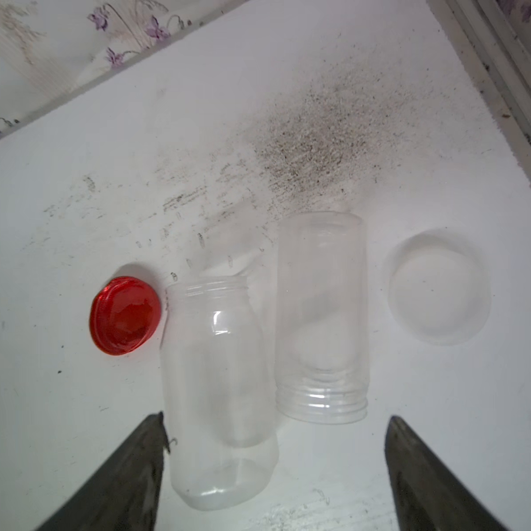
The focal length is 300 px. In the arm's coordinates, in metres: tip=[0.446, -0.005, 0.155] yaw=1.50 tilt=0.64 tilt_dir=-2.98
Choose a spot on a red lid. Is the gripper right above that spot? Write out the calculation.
Red lid: at (126, 303)
Going straight down, the gripper lands at: (306, 362)
Gap right in the picture ≈ -0.162 m
Gap up in the picture ≈ 0.045 m
Picture right, in the arm's axes = (cos(yaw), sin(yaw)) = (cos(1.50), sin(1.50)) = (0.071, 0.997)
Picture up, in the arm's axes = (-sin(yaw), cos(yaw)) = (-0.997, 0.071)
Move = gap right * picture right + gap up * picture up = -0.162 * (0.071, 0.997) + 0.045 * (-0.997, 0.071) = (-0.056, -0.158) m
Target = tip + move = (0.446, -0.005) + (-0.056, -0.158) = (0.390, -0.163) m
Distance to move = sqrt((-0.056)^2 + (-0.158)^2) = 0.168 m
Lined up (within 0.02 m)? 0.168 >= 0.02, so no
